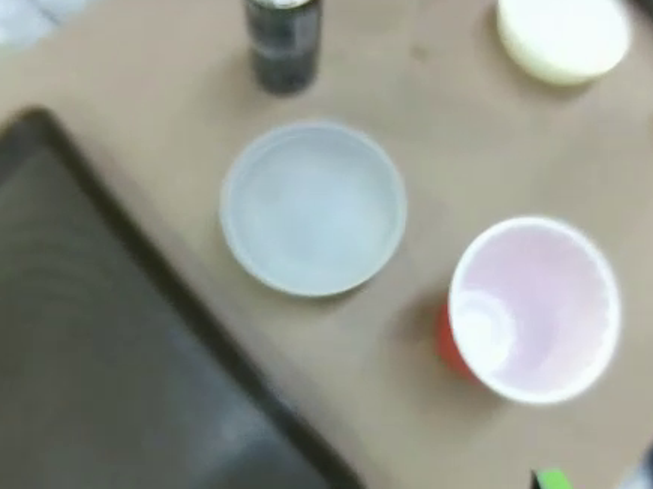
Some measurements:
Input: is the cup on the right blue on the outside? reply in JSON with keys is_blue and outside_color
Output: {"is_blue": false, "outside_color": "red"}
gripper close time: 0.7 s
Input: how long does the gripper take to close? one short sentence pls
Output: The gripper takes 0.7 s to close.
Input: At what distance from the camera does point column 18, row 203 appear, in cm? Use a full sentence.
Output: Point column 18, row 203 appears at a camera distance of 34.2 centimetres.
Input: Give me the range from the camera to the bowl at column 312, row 206. Use cm. Use a full sentence.
Output: Along the camera's viewing axis, the bowl at column 312, row 206 is 35.5 centimetres out.
Input: How much distance lies between point column 72, row 87 and the bowl at column 312, row 206, point to point, in cm? Use a full sentence.
Output: Point column 72, row 87 and the bowl at column 312, row 206 are 20.9 centimetres apart.
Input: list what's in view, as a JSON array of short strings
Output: ["dark tray", "round whitish translucent dish or lid", "cup with white inside", "dark cylindrical can or bottle", "pale yellowish round object", "small bright green thing at the bottom edge", "brownish table surface"]
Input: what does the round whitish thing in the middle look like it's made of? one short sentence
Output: It looks like translucent plastic.
Input: Please determine how far apart point column 224, row 222 and point column 65, row 279 are. Use cm. Use a full sentence.
Output: Measured in 3D, the distance from point column 224, row 222 to point column 65, row 279 is 11.6 centimetres.
